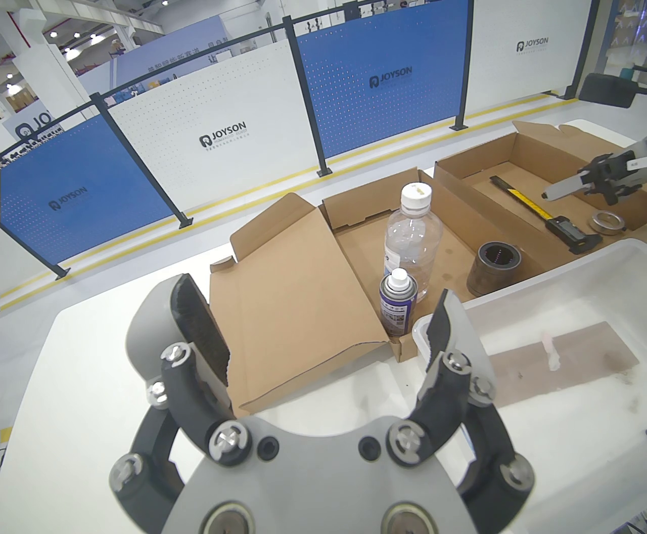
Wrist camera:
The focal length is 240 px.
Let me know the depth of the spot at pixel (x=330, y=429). 291 mm.
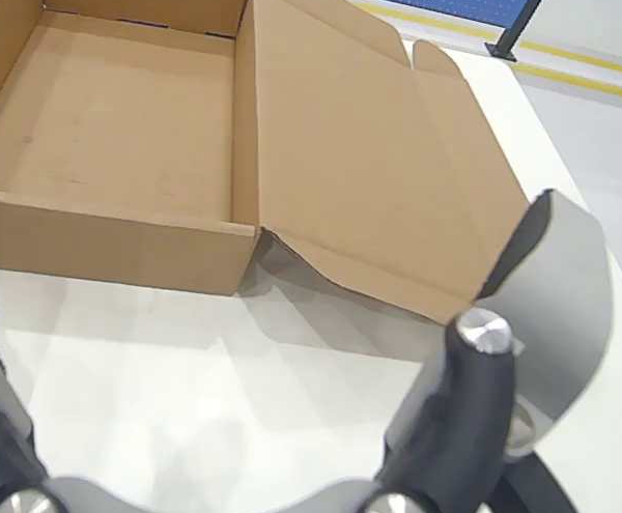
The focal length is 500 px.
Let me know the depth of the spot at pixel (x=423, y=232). 370 mm.
